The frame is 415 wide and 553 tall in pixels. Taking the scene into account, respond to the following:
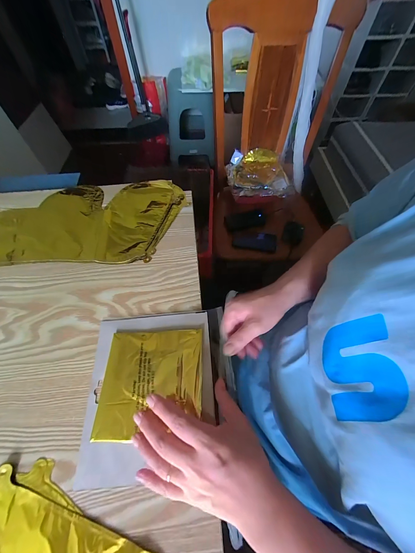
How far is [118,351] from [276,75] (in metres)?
1.11

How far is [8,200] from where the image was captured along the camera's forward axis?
484 millimetres

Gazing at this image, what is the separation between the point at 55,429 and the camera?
273 millimetres

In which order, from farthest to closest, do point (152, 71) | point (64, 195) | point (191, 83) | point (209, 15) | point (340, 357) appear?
point (152, 71) > point (191, 83) > point (209, 15) > point (64, 195) > point (340, 357)

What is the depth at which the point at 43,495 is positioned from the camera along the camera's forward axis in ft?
0.79

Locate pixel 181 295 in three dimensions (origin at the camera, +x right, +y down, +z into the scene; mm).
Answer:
(-42, 31, 358)

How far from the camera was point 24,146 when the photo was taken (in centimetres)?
126.2

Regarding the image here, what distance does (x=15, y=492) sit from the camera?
0.793ft

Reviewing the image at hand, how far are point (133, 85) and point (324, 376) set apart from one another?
2107mm

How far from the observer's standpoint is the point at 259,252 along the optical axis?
0.82 metres

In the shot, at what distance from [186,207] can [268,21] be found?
2.419 ft

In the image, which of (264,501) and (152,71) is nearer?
(264,501)

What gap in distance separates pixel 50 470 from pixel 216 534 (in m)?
0.20

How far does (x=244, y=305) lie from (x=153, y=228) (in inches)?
9.71

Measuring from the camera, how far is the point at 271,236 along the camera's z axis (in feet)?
2.83

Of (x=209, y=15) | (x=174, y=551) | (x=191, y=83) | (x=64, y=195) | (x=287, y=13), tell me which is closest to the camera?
(x=174, y=551)

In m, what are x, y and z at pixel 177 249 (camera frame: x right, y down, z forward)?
(-0.056, -0.050, 0.404)

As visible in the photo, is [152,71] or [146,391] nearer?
[146,391]

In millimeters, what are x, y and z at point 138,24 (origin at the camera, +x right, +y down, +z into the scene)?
(-445, -1616, 1392)

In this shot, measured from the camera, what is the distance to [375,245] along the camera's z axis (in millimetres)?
216

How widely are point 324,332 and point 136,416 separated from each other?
0.735 feet

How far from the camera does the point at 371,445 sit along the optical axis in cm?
15.4

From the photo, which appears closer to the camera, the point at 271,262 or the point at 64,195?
the point at 64,195
